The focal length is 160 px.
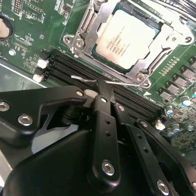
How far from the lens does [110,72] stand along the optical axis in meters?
0.175

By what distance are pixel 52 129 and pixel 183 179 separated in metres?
0.080

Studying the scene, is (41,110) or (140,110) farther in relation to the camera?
(140,110)

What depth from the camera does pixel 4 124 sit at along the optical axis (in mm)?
65

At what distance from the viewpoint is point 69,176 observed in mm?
62

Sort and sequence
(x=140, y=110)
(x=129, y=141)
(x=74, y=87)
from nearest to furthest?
(x=129, y=141) < (x=74, y=87) < (x=140, y=110)

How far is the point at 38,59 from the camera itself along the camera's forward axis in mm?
161

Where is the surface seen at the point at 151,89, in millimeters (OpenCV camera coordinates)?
(59, -9, 181)

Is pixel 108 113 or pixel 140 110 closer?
pixel 108 113

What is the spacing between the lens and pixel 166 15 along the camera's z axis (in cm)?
13.3

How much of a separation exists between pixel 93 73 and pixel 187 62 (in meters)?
0.093

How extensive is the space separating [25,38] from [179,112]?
192 mm

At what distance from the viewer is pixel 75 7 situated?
141mm

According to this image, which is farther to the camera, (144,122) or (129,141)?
(144,122)

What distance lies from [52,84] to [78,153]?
0.456 feet

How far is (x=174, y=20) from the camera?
13.4cm

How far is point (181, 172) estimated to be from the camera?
9.0cm

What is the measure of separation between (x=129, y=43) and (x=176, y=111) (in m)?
0.101

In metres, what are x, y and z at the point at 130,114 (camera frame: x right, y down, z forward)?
(0.041, 0.021, 0.206)

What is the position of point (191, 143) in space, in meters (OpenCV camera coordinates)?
(0.126, 0.061, 0.222)

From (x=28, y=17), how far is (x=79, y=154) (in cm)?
14.4

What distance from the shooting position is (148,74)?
0.165m

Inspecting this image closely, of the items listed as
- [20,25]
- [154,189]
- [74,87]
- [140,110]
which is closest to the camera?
[154,189]
